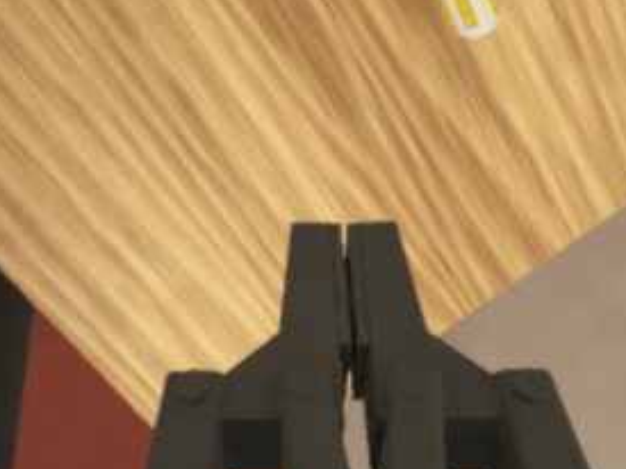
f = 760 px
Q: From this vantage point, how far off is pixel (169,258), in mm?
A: 261
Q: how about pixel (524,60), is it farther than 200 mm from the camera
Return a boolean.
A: True
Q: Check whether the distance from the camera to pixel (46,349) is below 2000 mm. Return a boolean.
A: True
